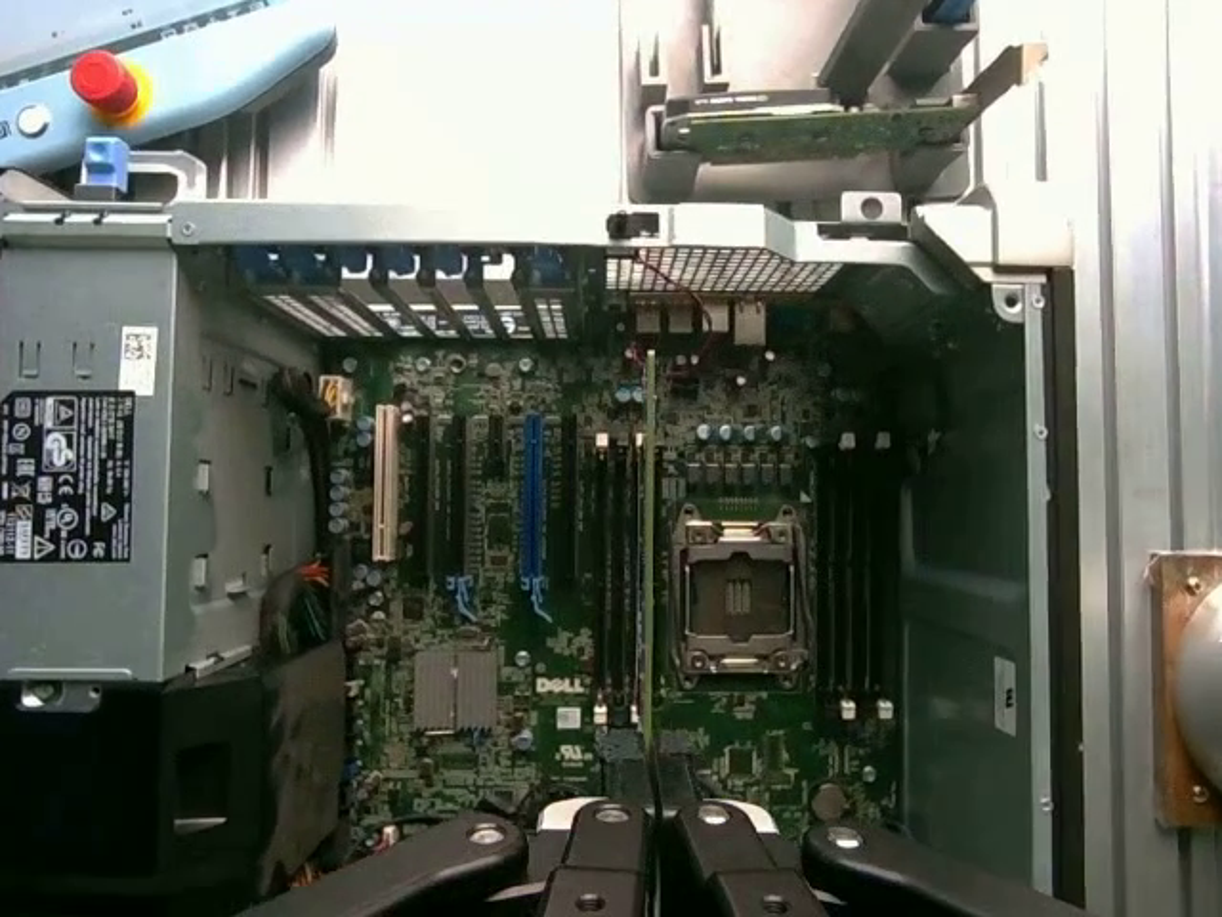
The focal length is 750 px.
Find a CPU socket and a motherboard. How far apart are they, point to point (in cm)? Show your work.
CPU socket: pixel (736, 572), depth ~ 42.5 cm
Motherboard: pixel (625, 539), depth ~ 42.7 cm
Gap across the image ~ 6.5 cm
Depth gap = 42.7 - 42.5 = 0.2 cm
Straight-line distance = sqrt(gap across the image**2 + depth gap**2) = sqrt(6.5**2 + 0.2**2) = 6.5 cm
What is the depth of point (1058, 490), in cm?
28.2
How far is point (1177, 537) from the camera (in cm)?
45.6
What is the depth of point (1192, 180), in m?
0.467
